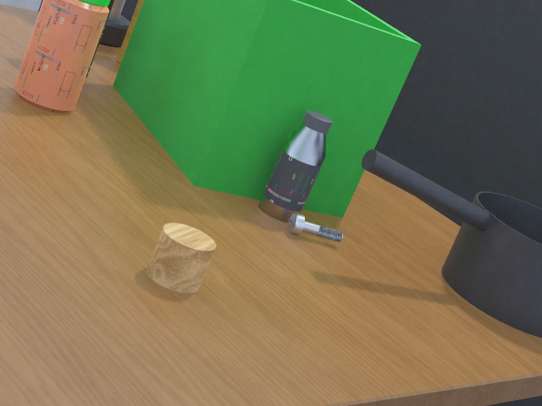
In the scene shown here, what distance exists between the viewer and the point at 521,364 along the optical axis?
1.017m

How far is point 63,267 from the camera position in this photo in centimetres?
82.0

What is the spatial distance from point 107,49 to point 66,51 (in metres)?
0.404

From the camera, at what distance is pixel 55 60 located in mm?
1134

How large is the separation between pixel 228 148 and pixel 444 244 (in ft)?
1.081

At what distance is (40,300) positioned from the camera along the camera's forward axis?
75.7cm

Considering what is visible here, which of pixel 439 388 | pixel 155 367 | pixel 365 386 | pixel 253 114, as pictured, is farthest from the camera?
pixel 253 114

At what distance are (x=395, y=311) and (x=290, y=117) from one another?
9.90 inches

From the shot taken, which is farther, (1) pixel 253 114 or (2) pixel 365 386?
(1) pixel 253 114

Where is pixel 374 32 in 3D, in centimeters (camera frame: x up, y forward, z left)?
(18.4, 113.0, -11.2)

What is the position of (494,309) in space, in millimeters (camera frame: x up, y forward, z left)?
(-114, 1110, -237)

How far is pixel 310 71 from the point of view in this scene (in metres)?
1.118

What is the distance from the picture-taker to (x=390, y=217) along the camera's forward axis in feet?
4.292

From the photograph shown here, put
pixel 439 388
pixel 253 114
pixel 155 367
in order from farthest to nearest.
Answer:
pixel 253 114, pixel 439 388, pixel 155 367

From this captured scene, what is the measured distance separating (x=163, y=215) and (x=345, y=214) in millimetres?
305

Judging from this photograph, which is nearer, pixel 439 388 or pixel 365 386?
pixel 365 386

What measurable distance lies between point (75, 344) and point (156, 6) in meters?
0.666

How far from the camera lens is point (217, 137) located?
1.108 m

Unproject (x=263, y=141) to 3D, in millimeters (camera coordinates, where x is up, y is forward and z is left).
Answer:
(66, 1134, 8)

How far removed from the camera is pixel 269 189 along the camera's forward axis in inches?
44.45

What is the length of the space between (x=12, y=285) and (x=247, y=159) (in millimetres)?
422

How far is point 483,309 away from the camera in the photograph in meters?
1.117

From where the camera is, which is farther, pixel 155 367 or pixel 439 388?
pixel 439 388
